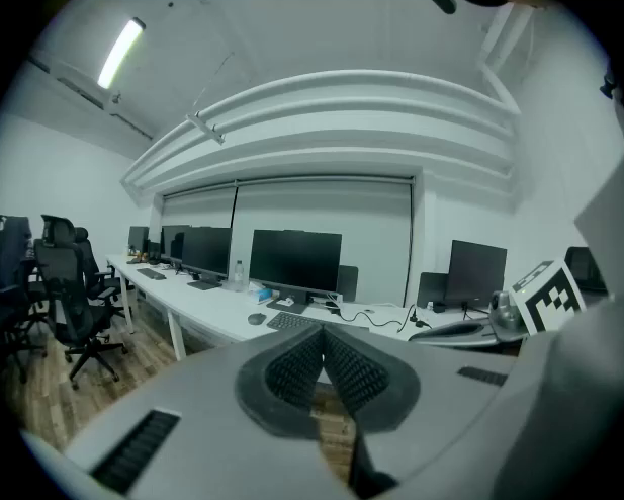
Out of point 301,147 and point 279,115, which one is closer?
point 279,115

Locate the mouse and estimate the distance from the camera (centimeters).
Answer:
[258, 318], 62.1 centimeters

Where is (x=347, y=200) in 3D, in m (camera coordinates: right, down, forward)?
(0.303, -0.425, 1.262)

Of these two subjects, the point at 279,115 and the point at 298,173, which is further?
the point at 298,173

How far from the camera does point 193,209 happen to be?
1.760 meters

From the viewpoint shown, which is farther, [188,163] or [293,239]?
[188,163]

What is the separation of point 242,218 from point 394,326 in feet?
5.265

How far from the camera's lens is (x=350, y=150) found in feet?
3.487

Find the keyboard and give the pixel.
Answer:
(292,322)

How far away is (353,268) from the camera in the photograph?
96.0 centimetres

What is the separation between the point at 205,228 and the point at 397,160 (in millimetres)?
1515

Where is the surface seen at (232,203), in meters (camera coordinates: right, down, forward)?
(-0.893, -0.512, 1.572)

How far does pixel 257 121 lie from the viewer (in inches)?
36.76

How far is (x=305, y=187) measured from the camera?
4.455ft

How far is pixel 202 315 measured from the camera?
592 mm

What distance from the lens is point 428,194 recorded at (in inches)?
35.51

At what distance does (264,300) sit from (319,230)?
736 millimetres

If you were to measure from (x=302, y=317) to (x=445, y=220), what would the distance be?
3.791 ft

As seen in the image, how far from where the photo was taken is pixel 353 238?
1.246 meters
